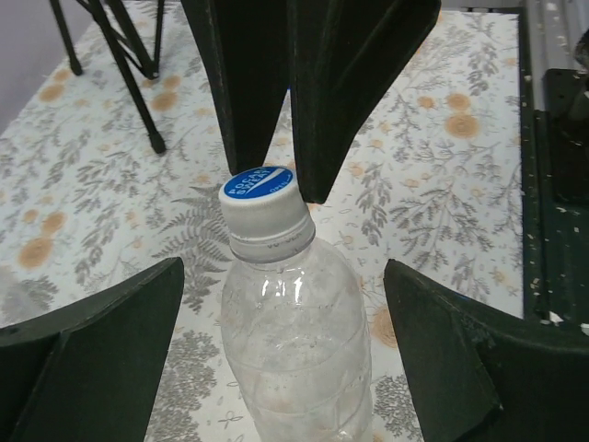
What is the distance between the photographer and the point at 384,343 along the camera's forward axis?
12.81 inches

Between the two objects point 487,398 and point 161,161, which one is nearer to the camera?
point 487,398

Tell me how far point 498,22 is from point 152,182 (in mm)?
535

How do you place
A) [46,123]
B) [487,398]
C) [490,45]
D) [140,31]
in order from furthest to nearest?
1. [140,31]
2. [46,123]
3. [490,45]
4. [487,398]

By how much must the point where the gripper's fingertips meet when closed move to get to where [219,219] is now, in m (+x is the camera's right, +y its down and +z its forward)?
(-0.076, -0.023, 0.262)

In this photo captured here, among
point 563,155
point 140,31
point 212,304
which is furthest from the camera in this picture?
point 140,31

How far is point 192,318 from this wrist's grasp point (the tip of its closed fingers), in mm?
241

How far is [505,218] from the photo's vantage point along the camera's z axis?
0.369m

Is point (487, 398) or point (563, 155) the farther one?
point (563, 155)

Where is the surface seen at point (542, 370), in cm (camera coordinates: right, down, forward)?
(4.0, 2.3, 5.6)

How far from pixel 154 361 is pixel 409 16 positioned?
0.142 metres

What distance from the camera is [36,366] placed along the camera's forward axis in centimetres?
6.4

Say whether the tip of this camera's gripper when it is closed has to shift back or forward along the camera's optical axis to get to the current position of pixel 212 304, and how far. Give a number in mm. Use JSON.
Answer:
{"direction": "forward", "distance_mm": 214}

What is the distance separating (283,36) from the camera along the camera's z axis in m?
0.131

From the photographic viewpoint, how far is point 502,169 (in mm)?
397

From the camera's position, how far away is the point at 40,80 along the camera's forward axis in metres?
0.590

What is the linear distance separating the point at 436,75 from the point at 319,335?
18.32 inches

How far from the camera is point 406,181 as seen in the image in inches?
15.95

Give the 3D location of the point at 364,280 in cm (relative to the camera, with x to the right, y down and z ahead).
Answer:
(7.7, 5.5, 35.6)

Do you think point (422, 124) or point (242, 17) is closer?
point (242, 17)

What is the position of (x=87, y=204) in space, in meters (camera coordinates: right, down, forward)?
(-0.249, -0.024, 0.447)

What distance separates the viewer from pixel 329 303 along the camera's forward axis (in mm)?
132

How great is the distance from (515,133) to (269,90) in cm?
40.0

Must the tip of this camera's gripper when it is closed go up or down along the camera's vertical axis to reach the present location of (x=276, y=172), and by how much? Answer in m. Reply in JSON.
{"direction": "up", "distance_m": 0.036}

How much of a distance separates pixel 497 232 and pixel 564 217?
0.072 metres

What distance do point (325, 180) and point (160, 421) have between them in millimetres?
299

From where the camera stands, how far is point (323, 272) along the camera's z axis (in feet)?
0.436
